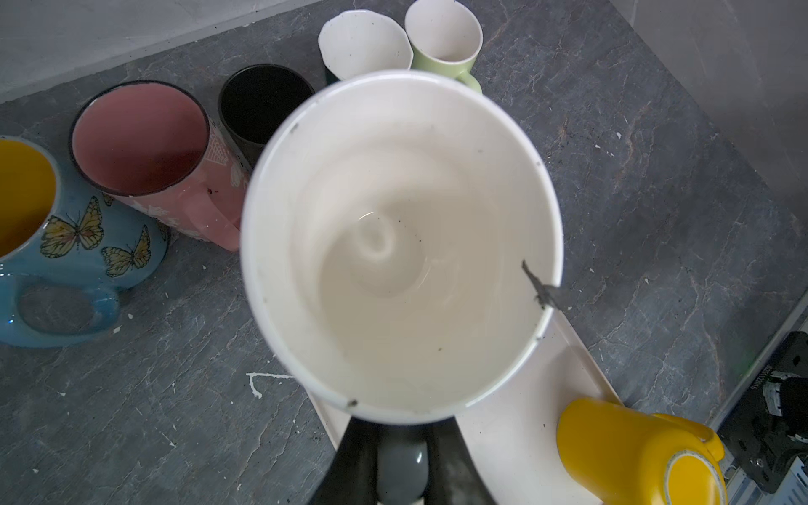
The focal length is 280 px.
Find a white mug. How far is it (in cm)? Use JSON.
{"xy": [377, 141], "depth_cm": 9.2}
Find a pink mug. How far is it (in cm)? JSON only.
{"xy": [150, 150], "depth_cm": 23.8}
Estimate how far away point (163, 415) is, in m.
0.26
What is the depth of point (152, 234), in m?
0.26
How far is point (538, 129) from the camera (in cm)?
40.7
